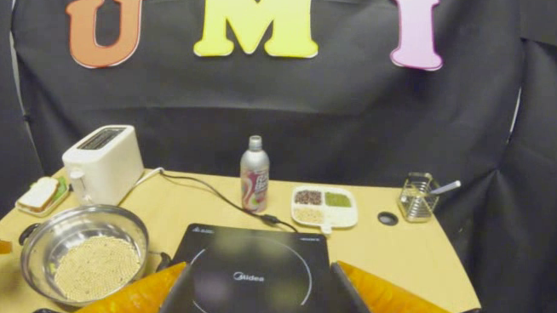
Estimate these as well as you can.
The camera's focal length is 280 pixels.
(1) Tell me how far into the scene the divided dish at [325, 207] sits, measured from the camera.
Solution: 0.655 metres
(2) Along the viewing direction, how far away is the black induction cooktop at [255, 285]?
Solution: 0.386 metres
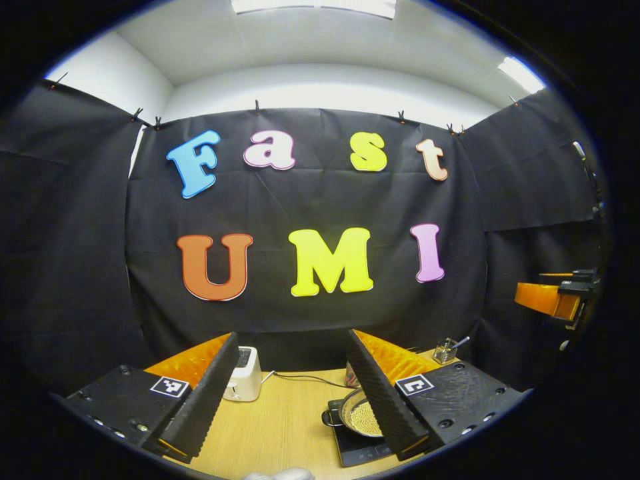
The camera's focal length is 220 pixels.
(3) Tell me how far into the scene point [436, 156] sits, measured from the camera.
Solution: 0.838 metres
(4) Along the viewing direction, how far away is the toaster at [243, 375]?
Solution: 0.427 metres
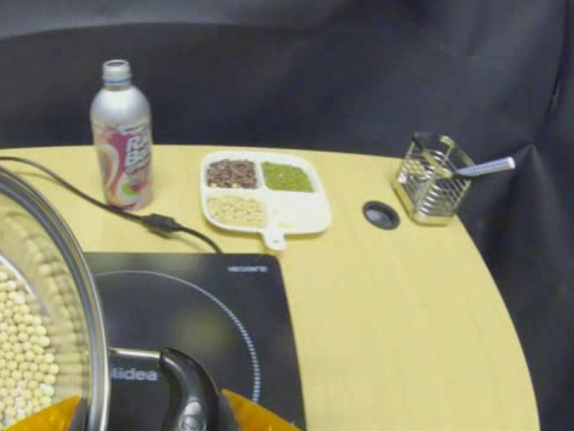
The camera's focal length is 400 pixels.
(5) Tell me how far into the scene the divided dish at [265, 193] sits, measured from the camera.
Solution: 0.496 metres
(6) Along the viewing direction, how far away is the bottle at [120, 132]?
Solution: 0.372 metres
